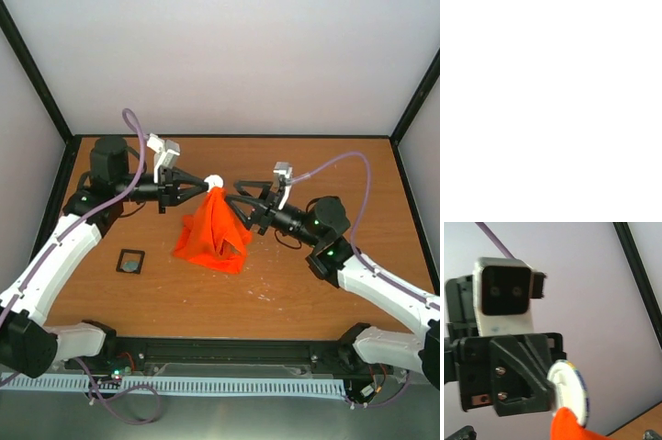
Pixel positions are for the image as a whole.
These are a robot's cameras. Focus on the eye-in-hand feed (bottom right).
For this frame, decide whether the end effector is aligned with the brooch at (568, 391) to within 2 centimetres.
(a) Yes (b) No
a
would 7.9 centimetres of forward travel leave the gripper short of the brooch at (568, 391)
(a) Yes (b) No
b
